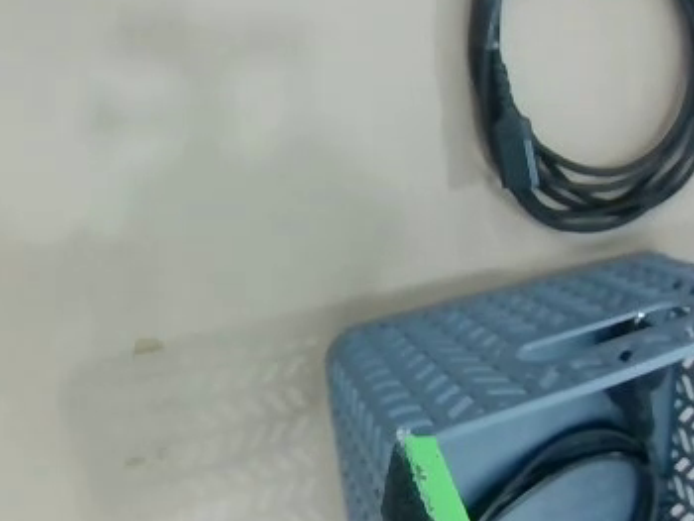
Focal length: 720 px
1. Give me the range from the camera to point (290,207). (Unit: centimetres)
approx. 30.8 cm
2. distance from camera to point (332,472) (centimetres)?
approx. 34.0 cm
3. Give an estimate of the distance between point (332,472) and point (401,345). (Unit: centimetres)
approx. 9.3 cm
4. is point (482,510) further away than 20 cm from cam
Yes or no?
yes
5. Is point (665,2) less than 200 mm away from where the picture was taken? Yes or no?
no
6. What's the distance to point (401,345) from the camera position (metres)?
approx. 0.284 m
